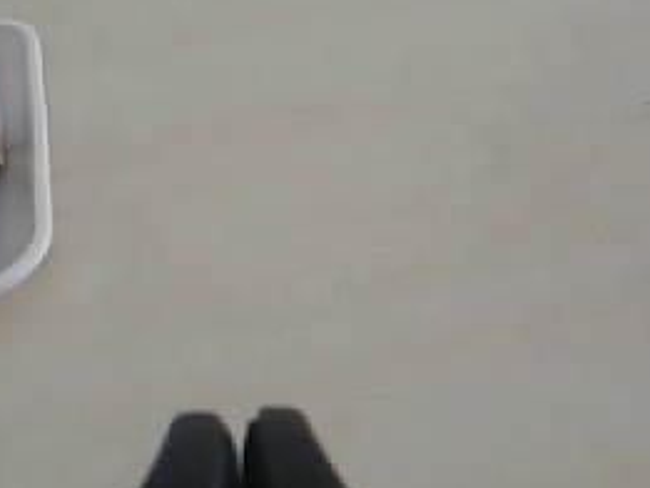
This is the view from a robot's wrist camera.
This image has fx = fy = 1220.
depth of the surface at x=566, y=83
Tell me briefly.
The distance from the camera to the surface at x=566, y=83 is 19.0 inches.
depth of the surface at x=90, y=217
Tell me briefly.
The distance from the camera to the surface at x=90, y=217 is 17.9 inches.
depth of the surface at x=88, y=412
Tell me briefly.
The distance from the camera to the surface at x=88, y=412 is 14.9 inches.
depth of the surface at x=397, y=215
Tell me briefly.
The distance from the camera to the surface at x=397, y=215 is 17.1 inches.
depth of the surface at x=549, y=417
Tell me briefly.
The distance from the camera to the surface at x=549, y=417 is 14.0 inches.
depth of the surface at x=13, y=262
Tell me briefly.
The distance from the camera to the surface at x=13, y=262 is 16.7 inches.
